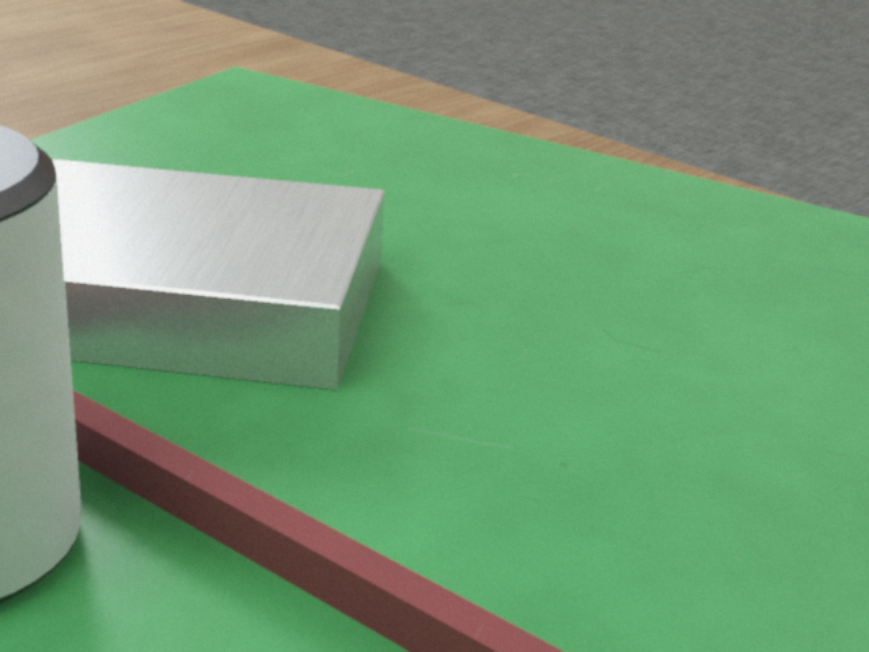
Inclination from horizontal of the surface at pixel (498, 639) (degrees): 0
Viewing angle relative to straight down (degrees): 63
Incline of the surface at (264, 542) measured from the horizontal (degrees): 90
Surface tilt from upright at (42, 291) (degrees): 0
